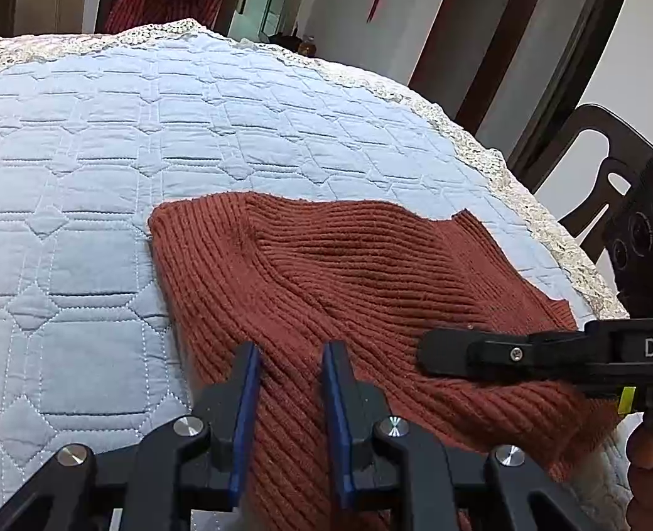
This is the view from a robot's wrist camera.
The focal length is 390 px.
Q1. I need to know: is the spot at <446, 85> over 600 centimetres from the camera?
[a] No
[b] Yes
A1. a

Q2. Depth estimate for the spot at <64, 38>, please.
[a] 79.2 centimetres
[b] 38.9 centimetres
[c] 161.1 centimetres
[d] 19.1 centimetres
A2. b

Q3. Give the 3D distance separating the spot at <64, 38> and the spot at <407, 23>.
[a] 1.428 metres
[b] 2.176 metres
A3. b

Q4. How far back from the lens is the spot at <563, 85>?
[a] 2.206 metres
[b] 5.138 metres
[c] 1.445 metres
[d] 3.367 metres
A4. a

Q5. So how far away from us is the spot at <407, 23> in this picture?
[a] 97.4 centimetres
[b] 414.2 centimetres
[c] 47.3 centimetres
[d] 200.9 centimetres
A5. d

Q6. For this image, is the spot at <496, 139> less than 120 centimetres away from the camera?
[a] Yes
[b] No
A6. b

